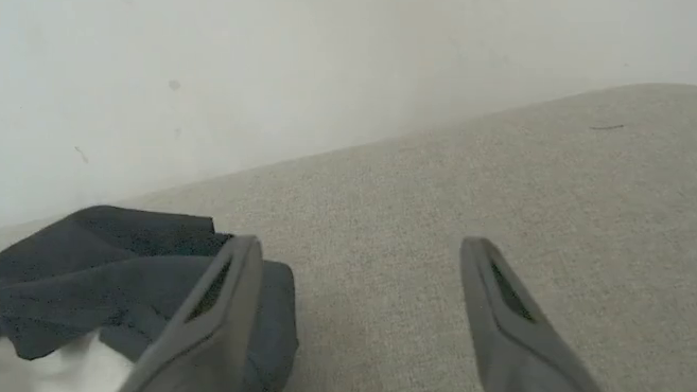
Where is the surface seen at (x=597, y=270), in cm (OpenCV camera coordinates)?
(11.2, 3.4, 23.3)

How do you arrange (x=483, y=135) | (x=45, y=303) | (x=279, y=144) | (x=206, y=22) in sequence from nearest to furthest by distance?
(x=45, y=303)
(x=483, y=135)
(x=206, y=22)
(x=279, y=144)

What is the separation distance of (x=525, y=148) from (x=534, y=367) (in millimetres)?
283

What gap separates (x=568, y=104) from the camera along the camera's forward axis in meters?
0.390

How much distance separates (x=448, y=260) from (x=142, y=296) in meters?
0.140

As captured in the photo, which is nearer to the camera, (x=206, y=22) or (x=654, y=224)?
(x=654, y=224)

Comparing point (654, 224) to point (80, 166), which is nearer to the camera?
point (654, 224)

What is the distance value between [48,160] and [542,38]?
507 mm

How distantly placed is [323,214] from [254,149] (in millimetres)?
244

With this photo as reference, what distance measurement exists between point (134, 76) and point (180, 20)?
0.074 meters

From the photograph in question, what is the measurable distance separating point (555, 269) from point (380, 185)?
5.07 inches

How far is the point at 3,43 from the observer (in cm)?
47.2

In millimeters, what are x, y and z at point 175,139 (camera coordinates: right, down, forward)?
(-176, -57, 534)

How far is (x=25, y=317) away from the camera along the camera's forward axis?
216 millimetres

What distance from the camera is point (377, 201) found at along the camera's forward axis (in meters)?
0.319

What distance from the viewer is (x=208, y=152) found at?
0.543 meters

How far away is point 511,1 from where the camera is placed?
462mm

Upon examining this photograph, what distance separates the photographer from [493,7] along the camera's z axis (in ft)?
1.526

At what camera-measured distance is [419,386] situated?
0.202 metres

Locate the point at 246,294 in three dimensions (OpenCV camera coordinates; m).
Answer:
(-0.018, 0.018, 0.094)

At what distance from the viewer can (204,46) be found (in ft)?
1.567

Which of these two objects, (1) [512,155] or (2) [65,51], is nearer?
(1) [512,155]

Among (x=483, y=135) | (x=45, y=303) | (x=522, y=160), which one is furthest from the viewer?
(x=483, y=135)
